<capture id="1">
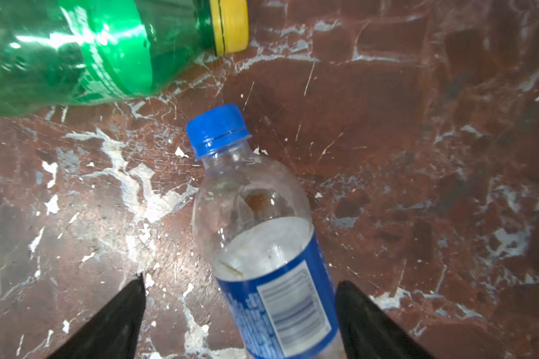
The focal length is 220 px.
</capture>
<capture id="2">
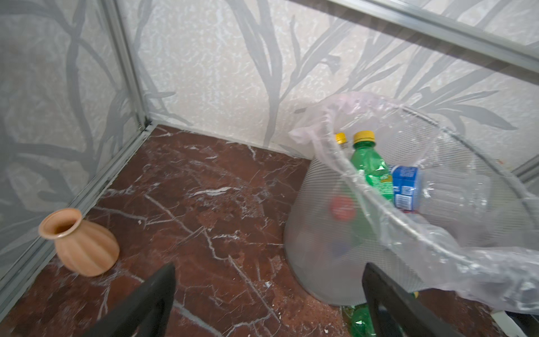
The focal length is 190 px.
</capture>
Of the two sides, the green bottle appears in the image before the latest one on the left.
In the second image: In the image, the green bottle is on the right.
